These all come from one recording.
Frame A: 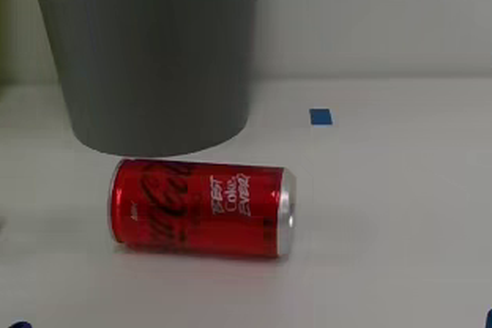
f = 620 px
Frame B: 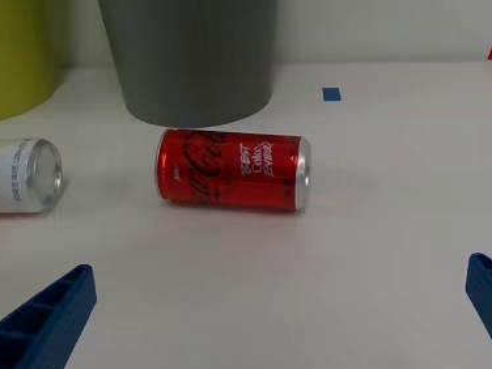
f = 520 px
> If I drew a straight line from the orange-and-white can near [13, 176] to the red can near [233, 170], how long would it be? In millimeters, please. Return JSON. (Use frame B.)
{"answer_mm": 148}
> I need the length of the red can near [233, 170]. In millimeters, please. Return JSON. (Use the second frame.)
{"answer_mm": 105}
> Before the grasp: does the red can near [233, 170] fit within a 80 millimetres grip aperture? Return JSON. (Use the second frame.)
{"answer": true}
